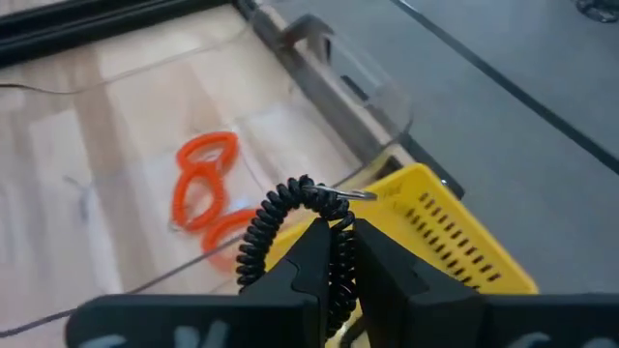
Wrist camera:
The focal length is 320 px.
The gripper is lined up with the yellow basket at column 455, row 232 once it moves 9.1 cm right and 5.9 cm down.
Moving straight along its axis, the tool tip reaches the level of the yellow basket at column 455, row 232 after 9.7 cm.
The distance separating the black coiled keychain at column 266, row 227 from the fingertips is 2.7 cm.
